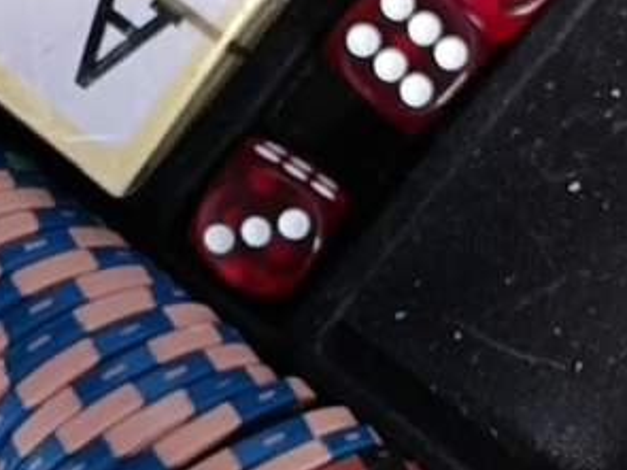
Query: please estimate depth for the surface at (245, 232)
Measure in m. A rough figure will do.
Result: 0.09 m.
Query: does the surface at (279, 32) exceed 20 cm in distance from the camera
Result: No.
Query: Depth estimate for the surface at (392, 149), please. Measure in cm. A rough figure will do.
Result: 9 cm.
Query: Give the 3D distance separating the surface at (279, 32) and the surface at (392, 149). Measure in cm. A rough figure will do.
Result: 2 cm.
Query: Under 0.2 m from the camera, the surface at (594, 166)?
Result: Yes.
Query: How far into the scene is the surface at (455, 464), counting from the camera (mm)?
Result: 98 mm.
